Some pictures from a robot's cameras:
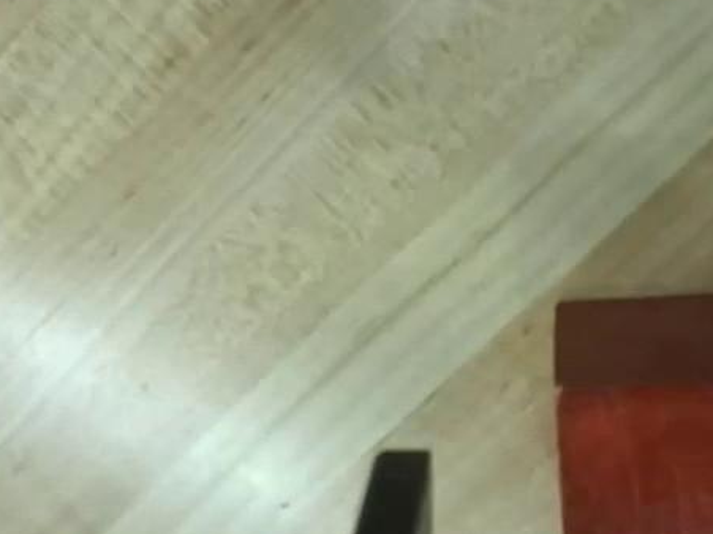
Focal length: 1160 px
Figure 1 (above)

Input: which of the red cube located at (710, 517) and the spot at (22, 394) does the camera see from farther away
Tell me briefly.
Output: Farther: the spot at (22, 394)
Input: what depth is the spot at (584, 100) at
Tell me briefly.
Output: 8.7 in, roughly.
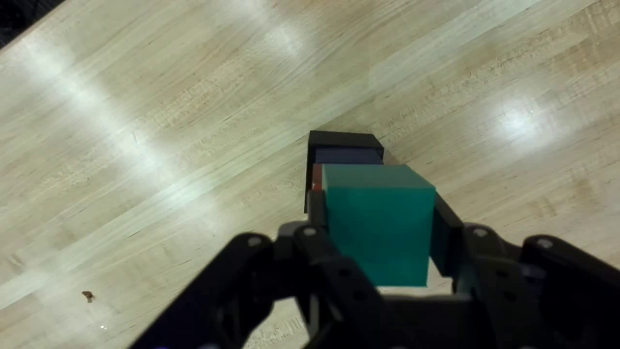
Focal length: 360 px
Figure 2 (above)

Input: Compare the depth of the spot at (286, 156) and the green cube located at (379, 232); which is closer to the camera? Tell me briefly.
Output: the green cube located at (379, 232)
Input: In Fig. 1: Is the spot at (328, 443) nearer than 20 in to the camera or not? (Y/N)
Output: Y
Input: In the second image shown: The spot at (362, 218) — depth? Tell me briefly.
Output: About 5.8 in.
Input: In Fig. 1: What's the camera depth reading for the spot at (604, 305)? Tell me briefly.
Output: Roughly 8.8 in.
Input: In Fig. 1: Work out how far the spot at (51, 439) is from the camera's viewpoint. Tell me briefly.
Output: About 10.3 in.
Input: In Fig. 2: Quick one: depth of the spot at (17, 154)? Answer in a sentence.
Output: I'd say 15.7 in.
